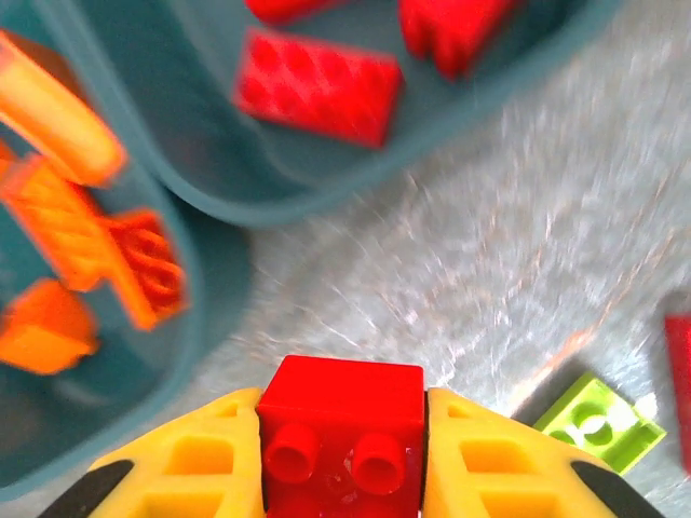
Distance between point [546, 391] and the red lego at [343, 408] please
Estimated: 13.4 cm.
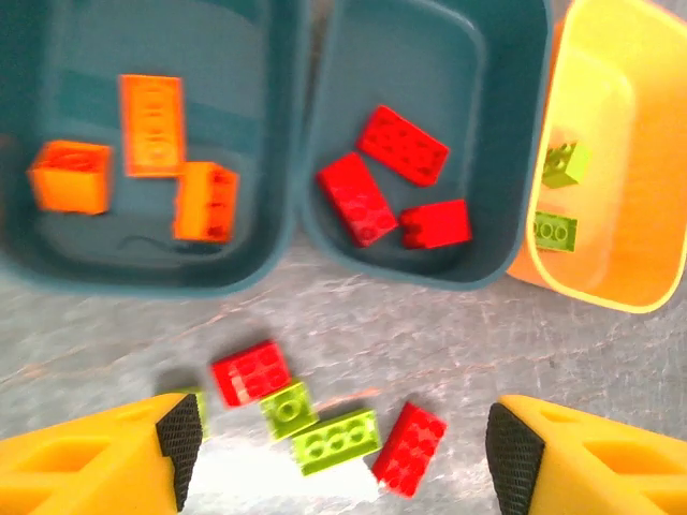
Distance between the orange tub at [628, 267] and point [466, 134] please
Estimated: 19.5 cm.
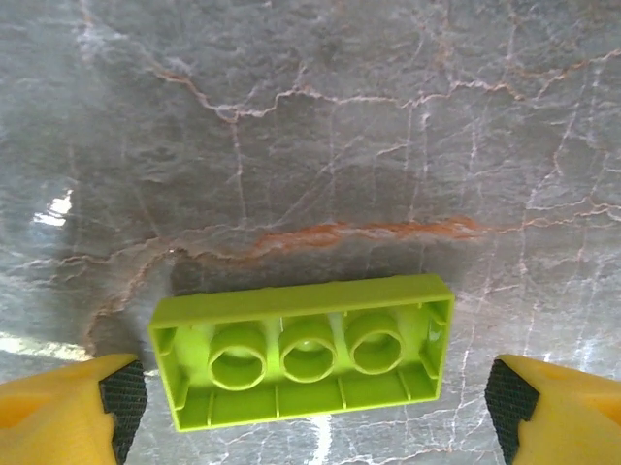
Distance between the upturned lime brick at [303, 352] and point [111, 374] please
Estimated: 4.2 cm.
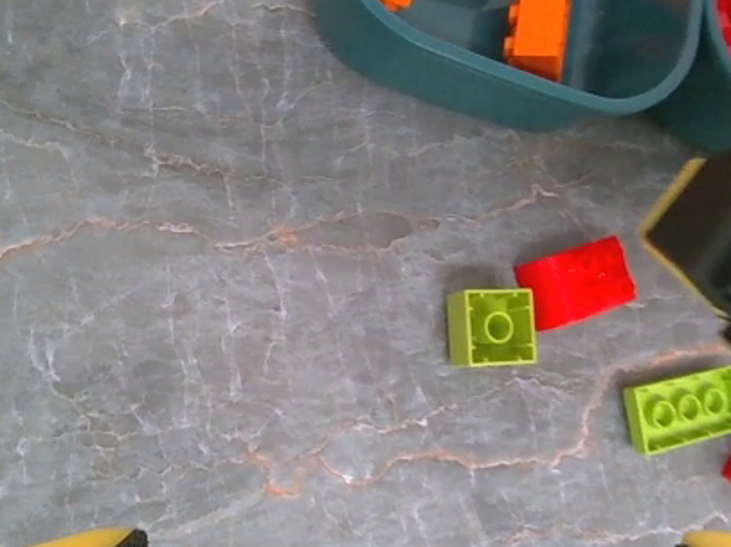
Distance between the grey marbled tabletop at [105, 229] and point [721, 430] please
Estimated: 29.2 cm.
